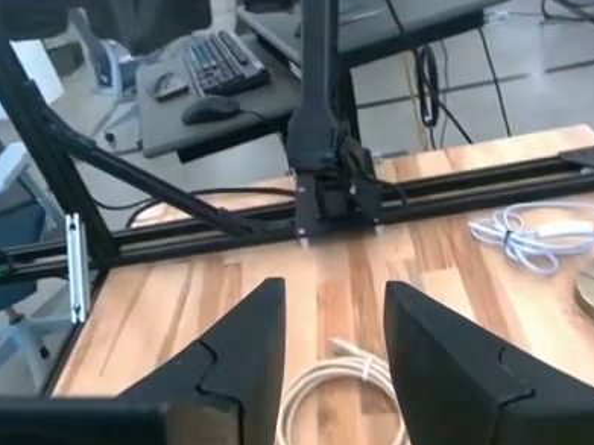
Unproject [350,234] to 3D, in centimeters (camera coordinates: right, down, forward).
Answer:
(7.4, 1.7, 68.8)

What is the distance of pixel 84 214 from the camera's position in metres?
0.684

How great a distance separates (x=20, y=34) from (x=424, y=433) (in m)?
0.330

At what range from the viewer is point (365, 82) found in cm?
320.5

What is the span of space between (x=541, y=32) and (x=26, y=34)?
3.885 meters

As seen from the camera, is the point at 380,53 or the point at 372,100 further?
the point at 372,100

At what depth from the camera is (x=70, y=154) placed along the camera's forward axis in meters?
0.628

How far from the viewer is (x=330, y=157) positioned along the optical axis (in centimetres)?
61.9

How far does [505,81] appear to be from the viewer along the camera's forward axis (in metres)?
2.951

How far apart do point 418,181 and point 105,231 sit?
1.527 feet

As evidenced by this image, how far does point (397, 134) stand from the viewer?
2554 millimetres

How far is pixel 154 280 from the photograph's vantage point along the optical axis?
69.9cm

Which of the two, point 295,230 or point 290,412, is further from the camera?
point 295,230

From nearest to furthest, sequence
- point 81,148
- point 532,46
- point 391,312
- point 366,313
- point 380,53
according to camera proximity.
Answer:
point 391,312, point 366,313, point 81,148, point 380,53, point 532,46

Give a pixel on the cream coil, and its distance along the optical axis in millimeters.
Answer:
(333, 392), 493 millimeters

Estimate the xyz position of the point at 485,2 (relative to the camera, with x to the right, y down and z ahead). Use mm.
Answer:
(374, -438, 964)

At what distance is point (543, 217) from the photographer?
62.0cm

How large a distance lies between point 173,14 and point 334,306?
15.62 inches
